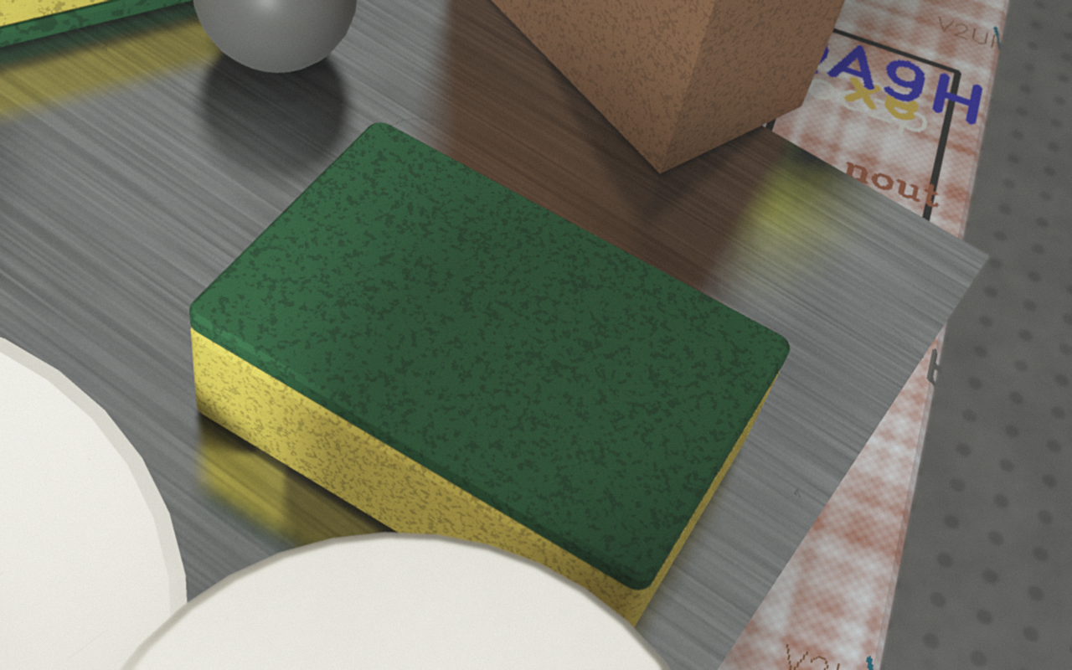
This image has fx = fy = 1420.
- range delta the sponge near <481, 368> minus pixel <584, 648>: 0.12 m
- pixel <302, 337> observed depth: 0.29 m
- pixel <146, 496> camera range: 0.27 m
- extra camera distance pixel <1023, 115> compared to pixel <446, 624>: 1.50 m
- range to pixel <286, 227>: 0.30 m
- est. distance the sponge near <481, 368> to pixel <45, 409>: 0.09 m
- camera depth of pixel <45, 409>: 0.28 m
